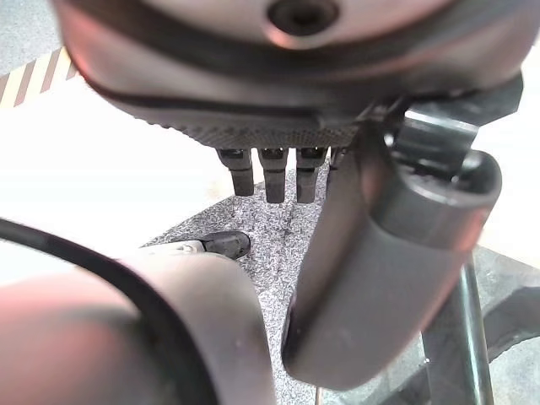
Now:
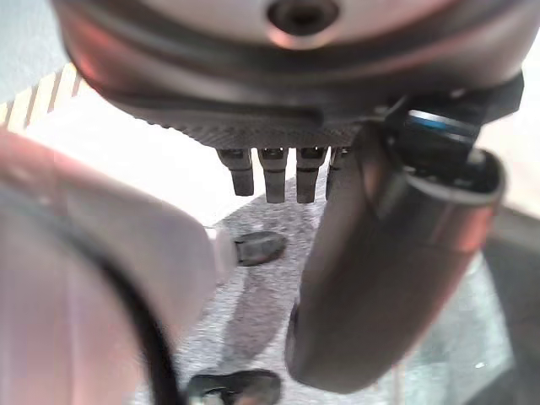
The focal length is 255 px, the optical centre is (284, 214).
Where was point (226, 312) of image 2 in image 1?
hidden
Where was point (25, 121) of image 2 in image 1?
out of view
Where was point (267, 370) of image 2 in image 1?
hidden
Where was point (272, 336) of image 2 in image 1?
hidden
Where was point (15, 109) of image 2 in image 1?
out of view
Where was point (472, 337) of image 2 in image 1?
hidden
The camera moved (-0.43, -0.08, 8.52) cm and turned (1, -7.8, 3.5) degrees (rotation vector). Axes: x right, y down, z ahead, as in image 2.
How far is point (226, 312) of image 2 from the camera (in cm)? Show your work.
Same point in image 1: hidden, so can't triangulate
Depth ≈ 54.4 cm
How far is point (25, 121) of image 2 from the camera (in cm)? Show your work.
Same point in image 1: out of view, so can't triangulate
Depth ≈ 58.8 cm
